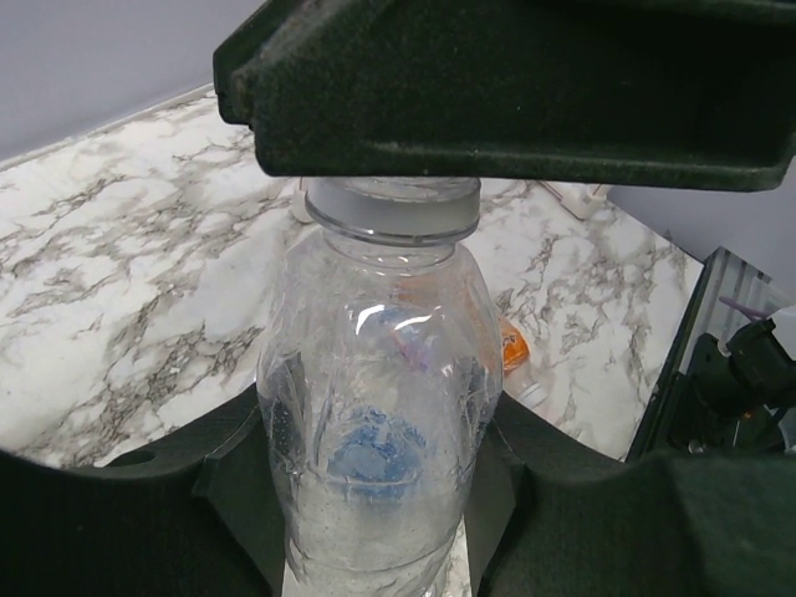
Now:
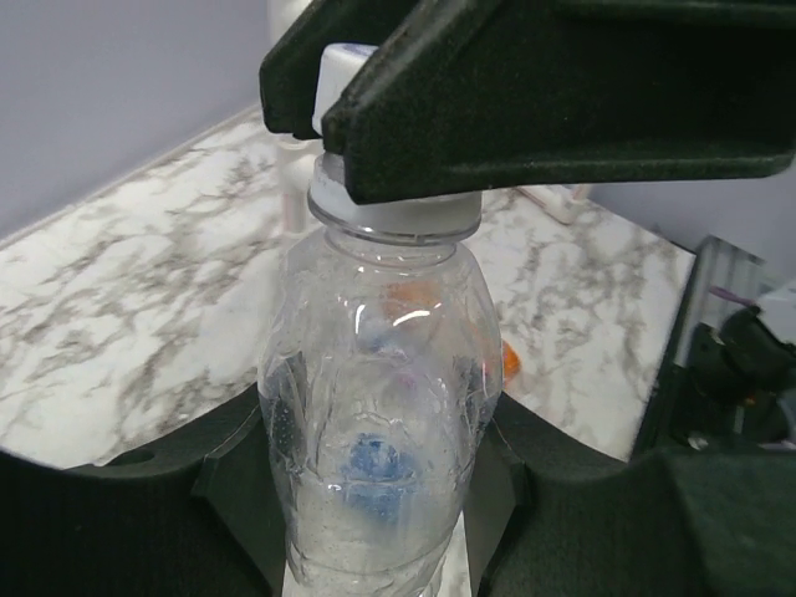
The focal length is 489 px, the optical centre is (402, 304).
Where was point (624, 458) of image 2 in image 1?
[622, 458]
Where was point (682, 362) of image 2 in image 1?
[684, 370]
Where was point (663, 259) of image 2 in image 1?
[673, 265]
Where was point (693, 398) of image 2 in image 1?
[693, 406]
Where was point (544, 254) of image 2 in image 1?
[557, 246]
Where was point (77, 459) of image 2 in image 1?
[60, 405]
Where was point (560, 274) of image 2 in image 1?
[571, 268]
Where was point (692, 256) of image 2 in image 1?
[700, 266]
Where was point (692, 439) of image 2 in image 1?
[690, 447]
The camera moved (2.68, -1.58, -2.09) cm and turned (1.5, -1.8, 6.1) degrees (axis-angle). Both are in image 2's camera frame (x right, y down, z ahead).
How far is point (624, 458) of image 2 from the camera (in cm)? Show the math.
Same point in image 1: (622, 458)
Lens distortion: small
Corrected for the turn = (622, 458) rotated by (-1.5, 1.8, -6.1) degrees = (659, 449)
Parallax in x = 659 − 624 = 35 px
Pixels from centre = 659 − 402 = 257 px
Depth = (focal length × move right − pixels from centre × move ahead) / parallax = (489 × 2.68 − 257 × (-2.09)) / 35 = (1310.52 − (-537.13)) / 35 = 1847.65 / 35 = 52.8 cm
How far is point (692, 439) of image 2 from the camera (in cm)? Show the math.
Same point in image 1: (690, 447)
Lens distortion: small
Corrected for the turn = (690, 447) rotated by (-1.5, 1.8, -6.1) degrees = (728, 431)
Parallax in x = 728 − 692 = 36 px
Pixels from centre = 728 − 402 = 326 px
Depth = (focal length × move right − pixels from centre × move ahead) / parallax = (489 × 2.68 − 326 × (-2.09)) / 36 = (1310.52 − (-681.34)) / 36 = 1991.86 / 36 = 55.3 cm
